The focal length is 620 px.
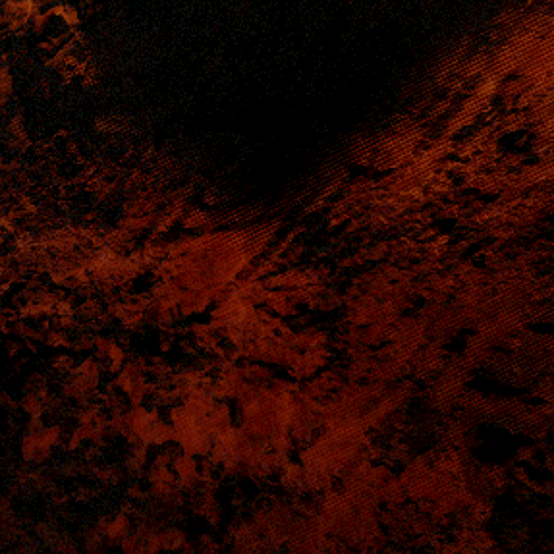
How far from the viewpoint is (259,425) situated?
3.86 ft

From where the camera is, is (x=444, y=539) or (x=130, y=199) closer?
(x=444, y=539)

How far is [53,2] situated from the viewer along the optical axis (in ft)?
5.65

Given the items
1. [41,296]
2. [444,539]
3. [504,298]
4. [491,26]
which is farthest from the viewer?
[41,296]

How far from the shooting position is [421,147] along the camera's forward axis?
4.06 ft

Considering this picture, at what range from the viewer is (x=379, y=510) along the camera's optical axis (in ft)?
3.56

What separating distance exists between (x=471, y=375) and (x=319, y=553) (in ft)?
1.29

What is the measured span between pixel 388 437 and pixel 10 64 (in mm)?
1480

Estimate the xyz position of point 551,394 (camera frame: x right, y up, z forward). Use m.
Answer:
(0.40, -0.17, 1.05)

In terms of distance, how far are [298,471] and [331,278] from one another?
36 centimetres

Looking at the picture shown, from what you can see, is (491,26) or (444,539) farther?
(491,26)

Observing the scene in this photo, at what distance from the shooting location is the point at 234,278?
1310 mm

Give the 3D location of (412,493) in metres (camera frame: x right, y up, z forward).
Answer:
(0.20, -0.34, 1.07)

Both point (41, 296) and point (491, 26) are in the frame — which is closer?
point (491, 26)

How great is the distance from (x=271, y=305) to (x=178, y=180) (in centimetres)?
39

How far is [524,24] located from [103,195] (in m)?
0.96

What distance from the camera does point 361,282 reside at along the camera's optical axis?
3.98ft

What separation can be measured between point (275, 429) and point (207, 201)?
0.53 metres

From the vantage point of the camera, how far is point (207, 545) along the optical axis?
113 cm

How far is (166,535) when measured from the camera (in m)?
1.14

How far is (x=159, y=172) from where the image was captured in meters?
1.46

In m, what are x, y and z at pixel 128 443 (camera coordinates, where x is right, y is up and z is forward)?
(-0.30, -0.33, 1.23)

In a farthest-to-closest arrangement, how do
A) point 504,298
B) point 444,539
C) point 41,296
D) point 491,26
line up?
point 41,296, point 491,26, point 504,298, point 444,539
